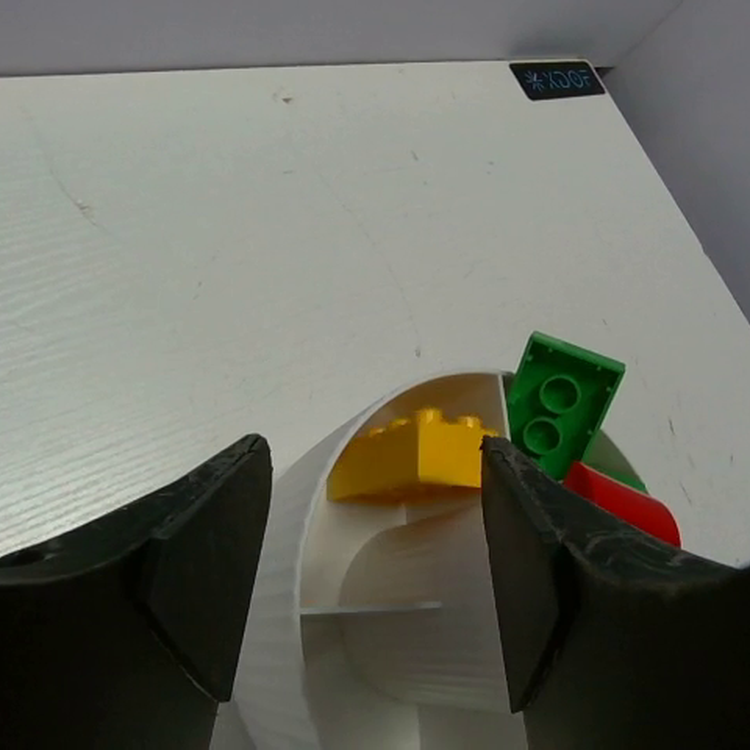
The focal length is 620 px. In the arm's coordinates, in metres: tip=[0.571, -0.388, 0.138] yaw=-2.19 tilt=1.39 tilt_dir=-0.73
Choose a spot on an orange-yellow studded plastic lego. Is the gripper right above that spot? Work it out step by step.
Orange-yellow studded plastic lego: pixel (424, 452)
Going straight down, the gripper lands at: (235, 540)
Error right in the picture ≈ 0.027 m
Error up in the picture ≈ 0.011 m
Picture right, in the arm's axes = (cos(yaw), sin(yaw)) = (cos(-2.19), sin(-2.19)) = (-0.580, -0.814)
Picture up, in the arm's axes = (-sin(yaw), cos(yaw)) = (0.814, -0.580)
Move = error right × picture right + error up × picture up = 0.027 × (-0.580, -0.814) + 0.011 × (0.814, -0.580) = (-0.007, -0.028) m
New position = tip + move = (0.571, -0.388) + (-0.007, -0.028) = (0.564, -0.416) m
Length of the move = √((-0.007)² + (-0.028)²) = 0.029 m
Lined up (within 0.02 m)? 0.029 ≥ 0.02, so no
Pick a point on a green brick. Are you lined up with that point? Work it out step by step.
Green brick: pixel (561, 391)
Going straight down, the gripper lands at: (235, 540)
Error right in the picture ≈ 0.070 m
Error up in the picture ≈ 0.035 m
Picture right, in the arm's axes = (cos(yaw), sin(yaw)) = (cos(-2.19), sin(-2.19)) = (-0.580, -0.814)
Picture up, in the arm's axes = (-sin(yaw), cos(yaw)) = (0.814, -0.580)
Move = error right × picture right + error up × picture up = 0.070 × (-0.580, -0.814) + 0.035 × (0.814, -0.580) = (-0.012, -0.077) m
New position = tip + move = (0.571, -0.388) + (-0.012, -0.077) = (0.559, -0.465) m
Length of the move = √((-0.012)² + (-0.077)²) = 0.078 m
Lined up (within 0.02 m)? 0.078 ≥ 0.02, so no
